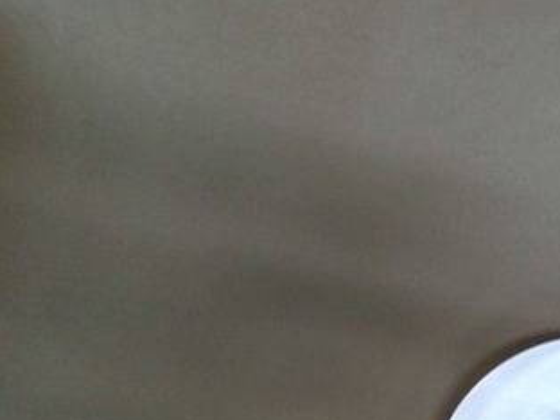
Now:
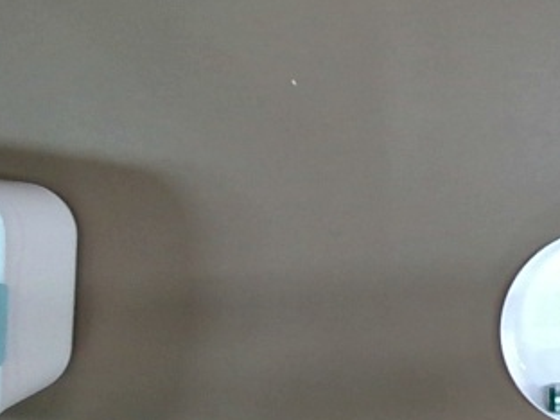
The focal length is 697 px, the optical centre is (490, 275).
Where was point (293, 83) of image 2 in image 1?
out of view
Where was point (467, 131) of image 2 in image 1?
[493, 123]
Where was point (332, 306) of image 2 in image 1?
[201, 312]
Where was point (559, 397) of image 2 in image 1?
out of view
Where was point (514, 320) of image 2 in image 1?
out of view
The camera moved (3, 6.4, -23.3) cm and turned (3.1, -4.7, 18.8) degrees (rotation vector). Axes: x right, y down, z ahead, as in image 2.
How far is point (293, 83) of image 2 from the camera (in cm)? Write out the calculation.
Match in image 1: out of view, so can't triangulate
Estimated depth ≈ 62.5 cm
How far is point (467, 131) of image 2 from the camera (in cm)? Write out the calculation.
Match in image 1: (493, 123)
Lens distortion: small
Without the rotation = (493, 123) rotated by (-3.1, 4.7, -18.8) degrees = (506, 159)
Parallax in x = 506 − 467 = 39 px
Pixels from centre = 506 − 490 = 16 px
Depth = (focal length × move right − pixels from centre × move ahead) ÷ parallax = (697 × 3 − 16 × (-23.3)) ÷ 39 = (2091 − (-372.8)) ÷ 39 = 2463.8 ÷ 39 = 63.2 cm
